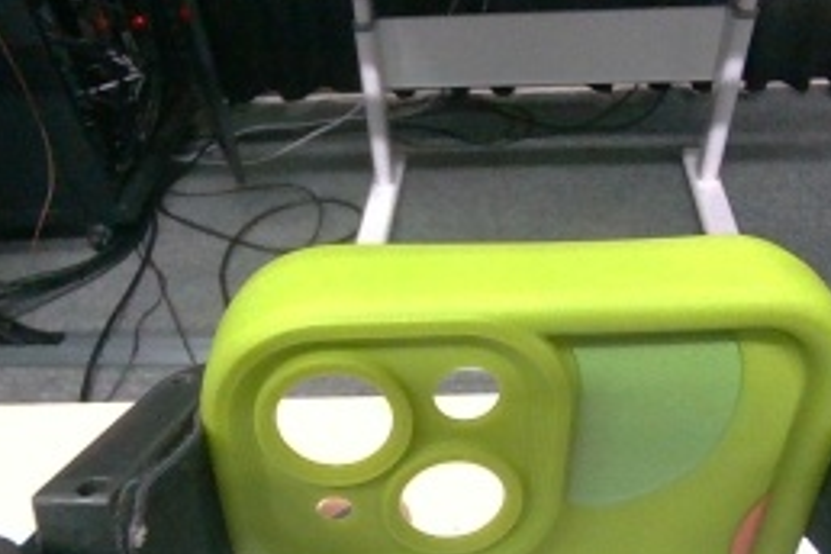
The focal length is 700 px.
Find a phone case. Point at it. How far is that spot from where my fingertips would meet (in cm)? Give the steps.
Where the fingertips would meet: pixel (505, 403), depth ≈ 11.2 cm
Phone case: pixel (513, 542), depth ≈ 8.2 cm
Forward = object depth - fingertip depth = 8.2 - 11.2 = -3.0 cm
Right of the fingertips ≈ -0.1 cm
Down from the fingertips ≈ 1.5 cm
Distance = √(forward² + right² + down²) = √((-3.0)² + (-0.1)² + 1.5²) = 3.4 cm
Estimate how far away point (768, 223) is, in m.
1.544
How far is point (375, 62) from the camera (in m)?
1.455
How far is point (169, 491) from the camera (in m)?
0.070
